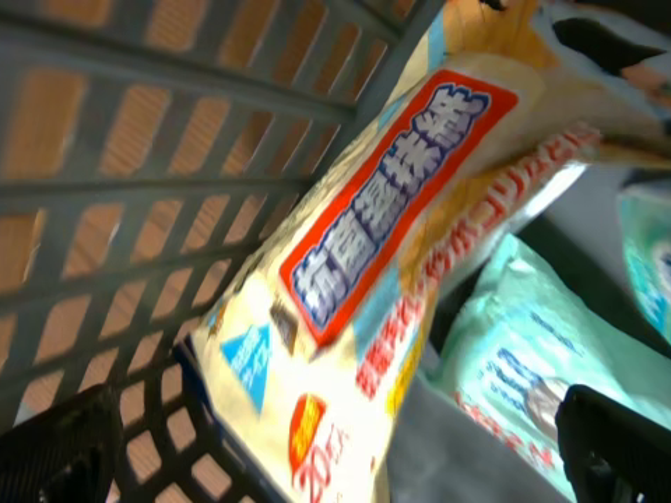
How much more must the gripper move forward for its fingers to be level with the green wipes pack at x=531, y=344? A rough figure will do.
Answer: 6 cm.
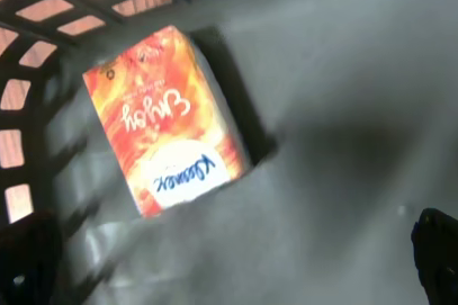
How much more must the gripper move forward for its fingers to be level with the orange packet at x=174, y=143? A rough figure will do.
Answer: 6 cm.
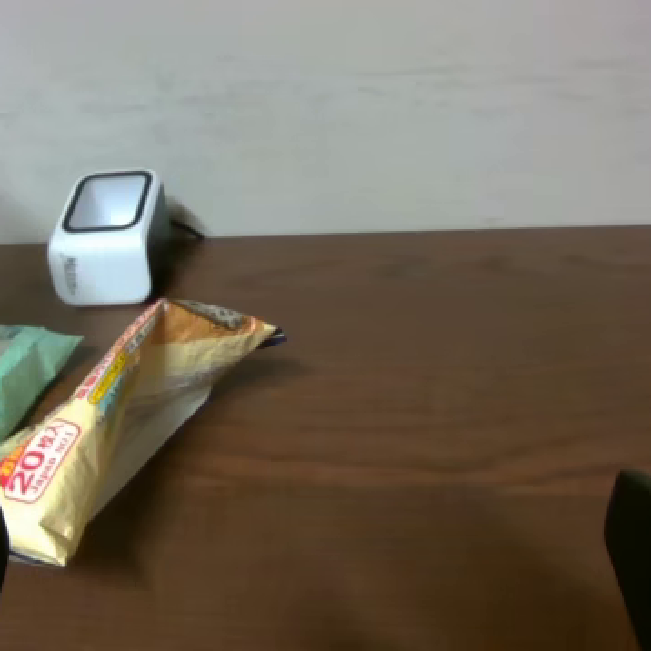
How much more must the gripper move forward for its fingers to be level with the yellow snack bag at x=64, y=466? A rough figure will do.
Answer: 13 cm.
